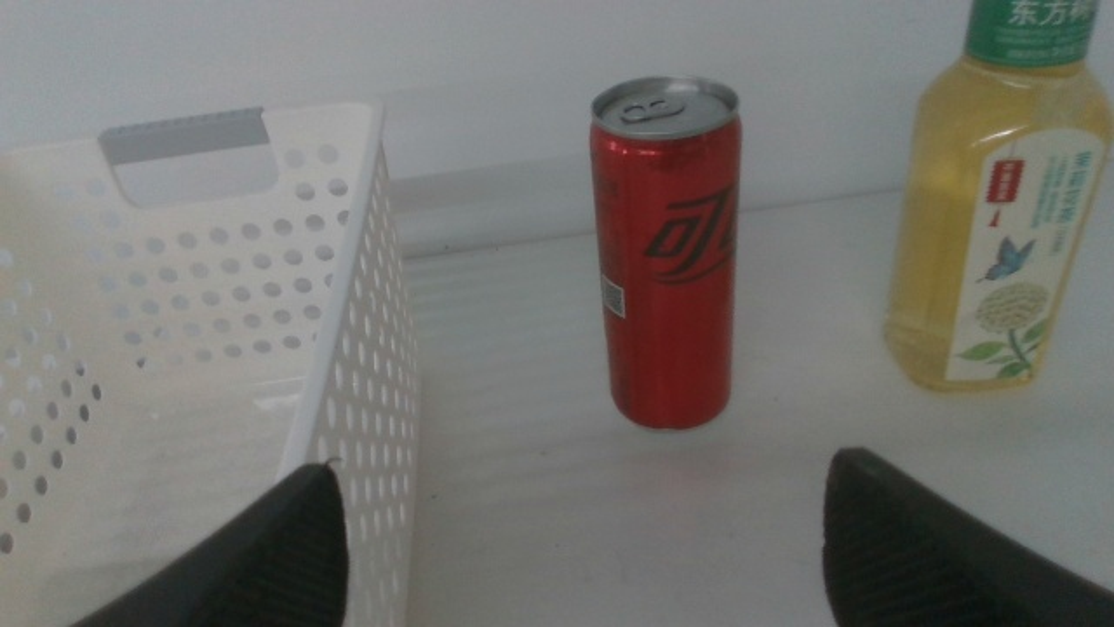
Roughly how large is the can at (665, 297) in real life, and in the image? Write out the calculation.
True size ~ 14.7 cm
Edge pixels: (665, 77), (665, 427)
Size in the image = 427 - 77 = 350 px
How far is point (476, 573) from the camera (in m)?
0.307
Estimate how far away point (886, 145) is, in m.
0.486
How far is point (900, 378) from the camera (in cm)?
36.7
